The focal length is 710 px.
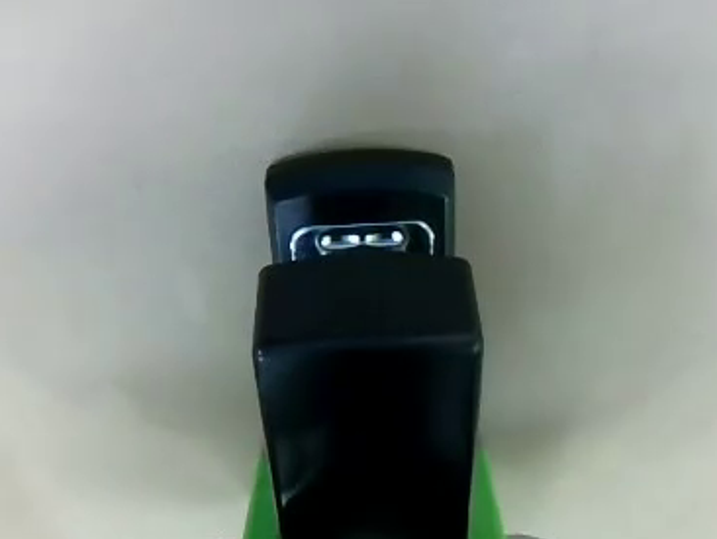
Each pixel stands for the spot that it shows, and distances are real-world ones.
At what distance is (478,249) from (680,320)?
1.83 inches

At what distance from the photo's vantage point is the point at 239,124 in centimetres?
12.3

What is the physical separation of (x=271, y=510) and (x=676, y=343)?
0.089 metres

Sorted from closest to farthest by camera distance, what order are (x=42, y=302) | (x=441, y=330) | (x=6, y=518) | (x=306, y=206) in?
1. (x=441, y=330)
2. (x=306, y=206)
3. (x=42, y=302)
4. (x=6, y=518)

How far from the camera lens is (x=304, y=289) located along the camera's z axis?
9.5cm

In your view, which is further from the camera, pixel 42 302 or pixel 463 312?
pixel 42 302

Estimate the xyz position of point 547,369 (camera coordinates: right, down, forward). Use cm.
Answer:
(3.9, 2.0, 14.1)

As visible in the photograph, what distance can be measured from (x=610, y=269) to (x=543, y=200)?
0.020 metres

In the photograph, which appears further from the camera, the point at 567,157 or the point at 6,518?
the point at 6,518

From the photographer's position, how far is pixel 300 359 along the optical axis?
89 mm

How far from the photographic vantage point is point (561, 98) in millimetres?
121

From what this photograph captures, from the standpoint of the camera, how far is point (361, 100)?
0.121 metres

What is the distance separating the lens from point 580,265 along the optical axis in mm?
132

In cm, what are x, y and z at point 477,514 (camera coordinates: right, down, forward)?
(2.1, 4.2, 11.8)

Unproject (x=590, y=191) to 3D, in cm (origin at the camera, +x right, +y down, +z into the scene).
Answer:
(4.3, -1.5, 12.7)

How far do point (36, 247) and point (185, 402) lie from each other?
0.044 metres

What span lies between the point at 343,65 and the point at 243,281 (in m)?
0.044

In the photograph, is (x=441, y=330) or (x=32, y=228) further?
(x=32, y=228)

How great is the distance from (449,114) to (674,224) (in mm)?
49

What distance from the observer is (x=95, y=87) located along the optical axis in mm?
119

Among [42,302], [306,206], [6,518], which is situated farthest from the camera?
[6,518]

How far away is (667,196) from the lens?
12.7 cm

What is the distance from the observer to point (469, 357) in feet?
0.294
